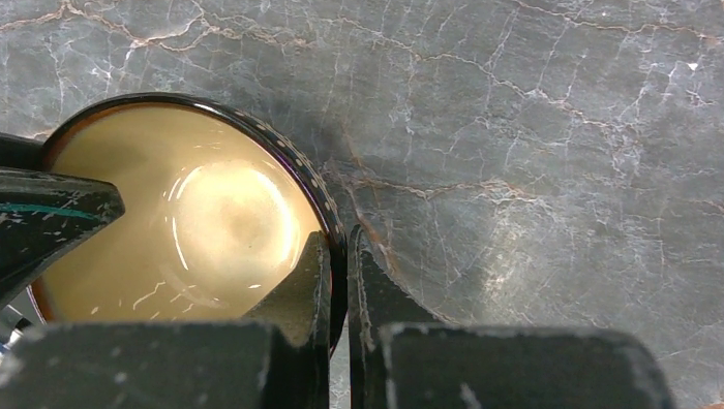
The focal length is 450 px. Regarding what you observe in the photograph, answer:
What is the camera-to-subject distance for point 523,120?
0.178 metres

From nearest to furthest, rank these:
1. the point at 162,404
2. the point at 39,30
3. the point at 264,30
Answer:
the point at 162,404
the point at 264,30
the point at 39,30

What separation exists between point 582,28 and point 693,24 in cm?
3.7

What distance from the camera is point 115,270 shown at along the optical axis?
166 millimetres

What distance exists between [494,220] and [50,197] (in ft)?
0.505

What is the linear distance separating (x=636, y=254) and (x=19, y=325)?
29.2 centimetres

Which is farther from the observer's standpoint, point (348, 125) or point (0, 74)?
point (0, 74)

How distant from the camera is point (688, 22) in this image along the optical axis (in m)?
0.165

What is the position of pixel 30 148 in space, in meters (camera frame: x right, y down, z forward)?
(-0.108, -0.018, 0.140)

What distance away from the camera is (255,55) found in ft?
0.651

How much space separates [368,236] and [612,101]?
10.8cm

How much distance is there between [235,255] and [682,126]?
179 mm

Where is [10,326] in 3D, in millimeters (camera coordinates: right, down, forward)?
(-185, 65, 229)

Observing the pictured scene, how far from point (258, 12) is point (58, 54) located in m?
0.111

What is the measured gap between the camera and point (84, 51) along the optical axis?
0.216m

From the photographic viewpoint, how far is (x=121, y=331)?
0.110 feet

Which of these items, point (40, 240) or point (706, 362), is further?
point (706, 362)

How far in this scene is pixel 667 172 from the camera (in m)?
0.169

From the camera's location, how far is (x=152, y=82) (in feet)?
0.686

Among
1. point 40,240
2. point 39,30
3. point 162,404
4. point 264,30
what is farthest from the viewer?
point 39,30

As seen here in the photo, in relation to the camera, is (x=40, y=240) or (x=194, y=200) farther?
(x=194, y=200)

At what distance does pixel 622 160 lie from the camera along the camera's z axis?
17.2cm

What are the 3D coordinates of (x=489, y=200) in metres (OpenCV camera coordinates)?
(0.051, -0.002, 0.181)
